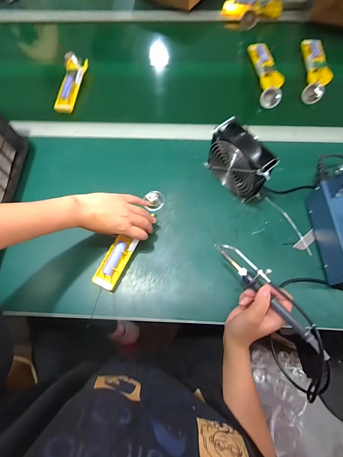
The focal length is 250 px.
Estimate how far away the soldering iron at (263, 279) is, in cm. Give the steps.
Edge pixels: (217, 245), (329, 357)
Real span across the line of sight ≈ 24.1 cm
Span in pixels = √((329 − 217)² + (357 − 245)²) = 158 px
Distance from the camera = focal length × real span / span in pixels = 250 × 24.1 / 158 = 38.1 cm
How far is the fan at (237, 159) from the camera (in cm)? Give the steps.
Edge pixels: (212, 133), (264, 184)
Real span across the line of sight ≈ 14.2 cm
Span in pixels = √((264 − 212)² + (184 − 133)²) = 73 px
Distance from the camera = focal length × real span / span in pixels = 250 × 14.2 / 73 = 48.6 cm
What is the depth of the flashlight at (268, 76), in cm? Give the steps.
Edge pixels: (260, 43), (275, 107)
Real span across the line of sight ≈ 17.2 cm
Span in pixels = √((275 − 260)² + (107 − 43)²) = 66 px
Distance from the camera = focal length × real span / span in pixels = 250 × 17.2 / 66 = 65.2 cm
